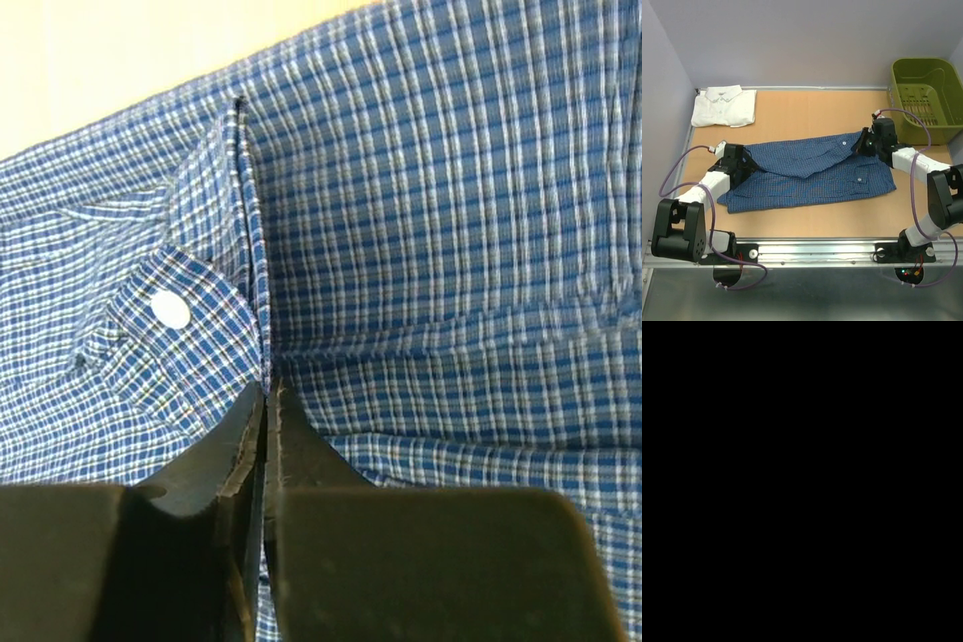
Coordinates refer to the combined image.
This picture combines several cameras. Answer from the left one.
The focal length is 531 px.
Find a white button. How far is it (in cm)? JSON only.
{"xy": [168, 308], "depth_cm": 19.2}
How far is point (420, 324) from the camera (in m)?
0.179
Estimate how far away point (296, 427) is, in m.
0.105
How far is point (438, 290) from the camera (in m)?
0.176
